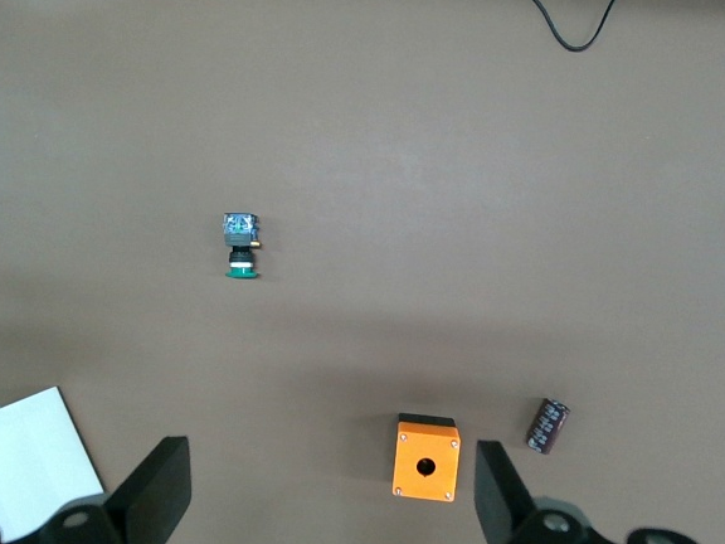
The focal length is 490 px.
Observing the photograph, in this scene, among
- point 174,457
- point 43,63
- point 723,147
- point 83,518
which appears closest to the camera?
point 83,518

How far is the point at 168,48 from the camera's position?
611mm

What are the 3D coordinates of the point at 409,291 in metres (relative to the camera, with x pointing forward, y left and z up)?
(0.608, -0.059, -0.024)

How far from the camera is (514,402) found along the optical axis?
60.6cm

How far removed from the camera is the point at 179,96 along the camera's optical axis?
614 millimetres

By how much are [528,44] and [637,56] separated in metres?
0.128

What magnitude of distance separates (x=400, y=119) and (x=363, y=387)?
338 mm

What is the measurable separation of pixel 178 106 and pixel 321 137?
0.615 feet

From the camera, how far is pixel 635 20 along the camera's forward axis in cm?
56.3

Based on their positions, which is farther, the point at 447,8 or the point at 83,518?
the point at 447,8

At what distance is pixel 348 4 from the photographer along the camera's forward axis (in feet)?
1.934

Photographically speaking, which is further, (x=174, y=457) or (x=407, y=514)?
(x=407, y=514)

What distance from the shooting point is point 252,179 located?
2.016 ft

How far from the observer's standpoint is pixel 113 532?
11.2 centimetres

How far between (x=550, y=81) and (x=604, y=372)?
0.360m

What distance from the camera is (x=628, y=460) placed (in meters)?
0.600

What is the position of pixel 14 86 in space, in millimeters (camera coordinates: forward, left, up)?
(632, 449, 240)

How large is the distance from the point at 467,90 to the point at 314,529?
59.5 centimetres

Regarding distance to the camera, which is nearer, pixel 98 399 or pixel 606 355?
pixel 606 355

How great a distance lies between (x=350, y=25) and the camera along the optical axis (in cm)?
59.1

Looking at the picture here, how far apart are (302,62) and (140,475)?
22.28 inches

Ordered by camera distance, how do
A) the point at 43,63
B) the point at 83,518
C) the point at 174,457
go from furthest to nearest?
the point at 43,63 > the point at 174,457 > the point at 83,518

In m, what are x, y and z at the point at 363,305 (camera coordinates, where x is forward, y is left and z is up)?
(0.614, -0.001, -0.042)
